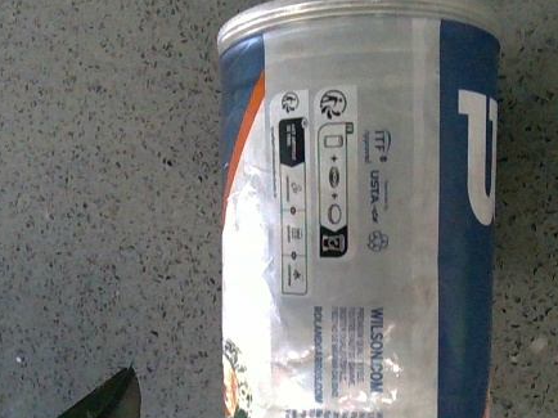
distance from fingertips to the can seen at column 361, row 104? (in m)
0.056
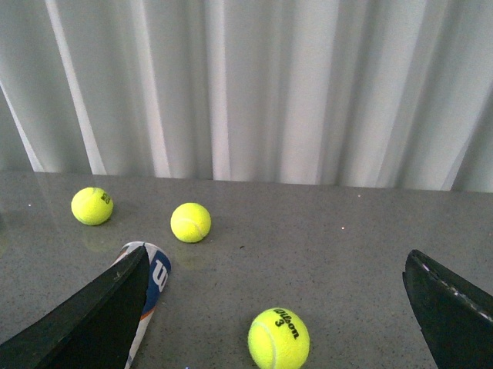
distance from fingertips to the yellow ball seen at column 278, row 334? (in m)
0.259
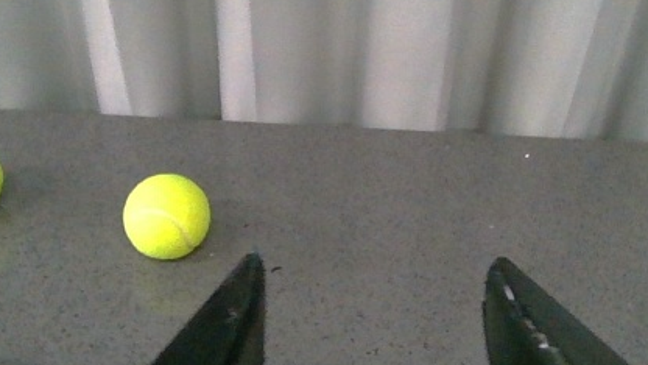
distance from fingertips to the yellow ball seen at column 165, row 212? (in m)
0.393
